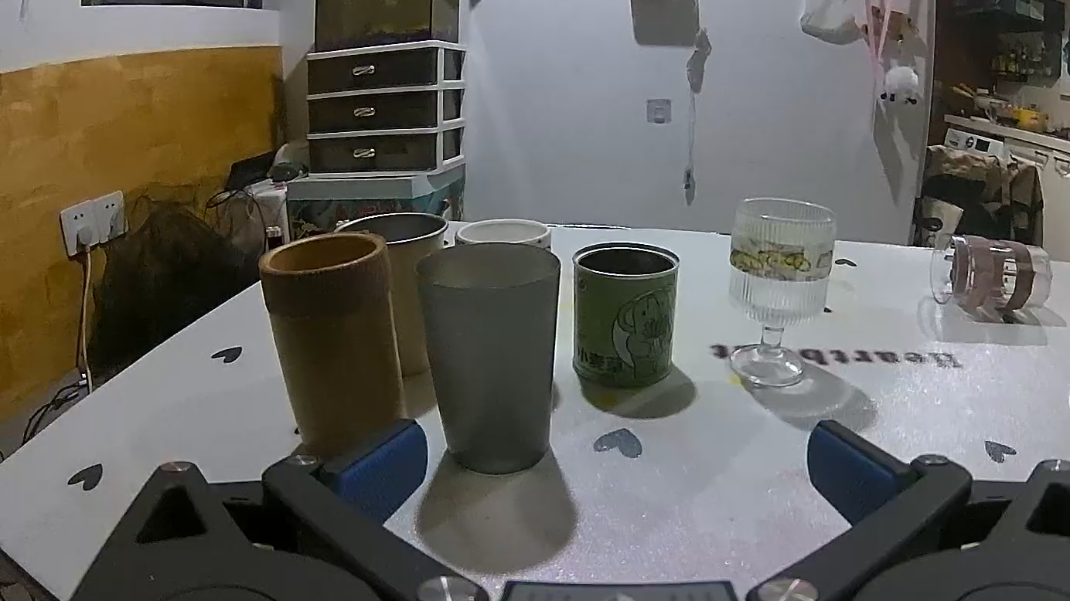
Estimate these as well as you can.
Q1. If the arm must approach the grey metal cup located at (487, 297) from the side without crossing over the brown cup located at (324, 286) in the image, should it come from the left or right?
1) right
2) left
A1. 1)

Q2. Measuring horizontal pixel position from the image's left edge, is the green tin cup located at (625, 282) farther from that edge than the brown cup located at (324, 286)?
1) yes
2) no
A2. 1)

